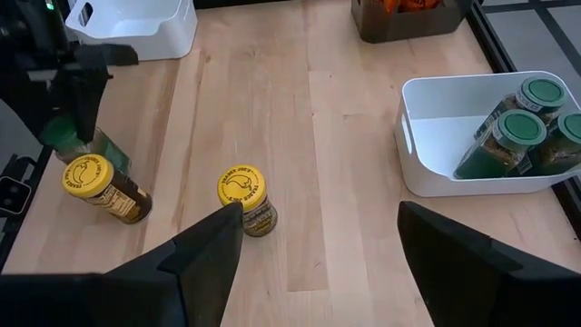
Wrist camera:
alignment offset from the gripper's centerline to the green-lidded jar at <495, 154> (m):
0.211 to the right; 0.046 down
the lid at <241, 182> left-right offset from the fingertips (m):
0.061 to the left
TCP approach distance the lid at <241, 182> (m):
0.173
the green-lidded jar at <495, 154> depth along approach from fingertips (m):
0.206
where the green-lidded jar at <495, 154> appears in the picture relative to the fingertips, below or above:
above
